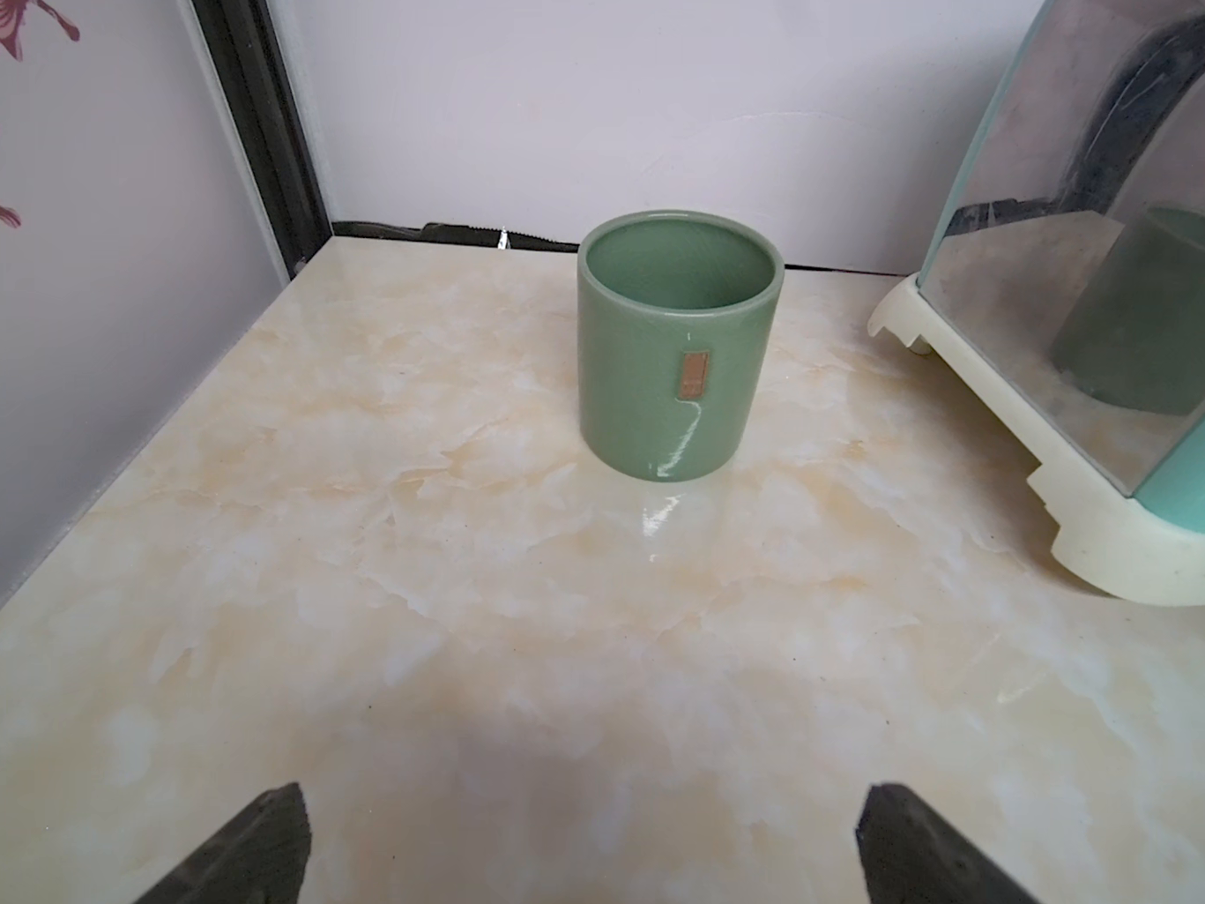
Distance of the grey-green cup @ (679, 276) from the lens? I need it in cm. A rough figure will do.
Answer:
Roughly 26 centimetres from the viewpoint.
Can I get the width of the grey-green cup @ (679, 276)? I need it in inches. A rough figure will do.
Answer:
Just about 3 inches.
